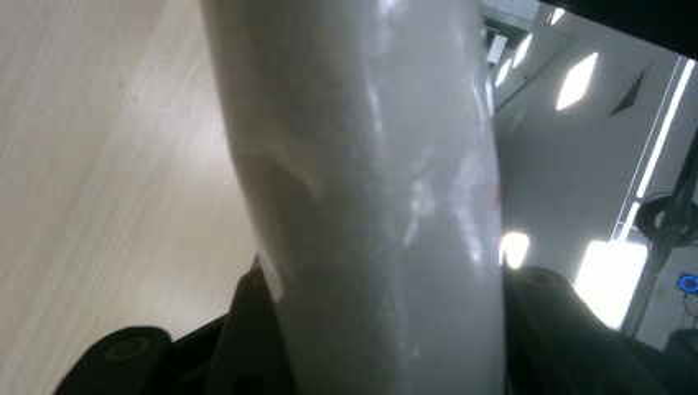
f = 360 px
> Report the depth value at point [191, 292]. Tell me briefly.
Point [191, 292] sits about 443 millimetres away.
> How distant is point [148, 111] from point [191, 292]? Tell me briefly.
approx 273 millimetres
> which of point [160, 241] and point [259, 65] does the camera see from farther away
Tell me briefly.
point [160, 241]
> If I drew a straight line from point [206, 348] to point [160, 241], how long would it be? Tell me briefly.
289 millimetres or so.
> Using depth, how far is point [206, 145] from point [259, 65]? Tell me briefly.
Around 313 millimetres.
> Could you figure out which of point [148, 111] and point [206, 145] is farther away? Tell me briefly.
Point [206, 145] is further.
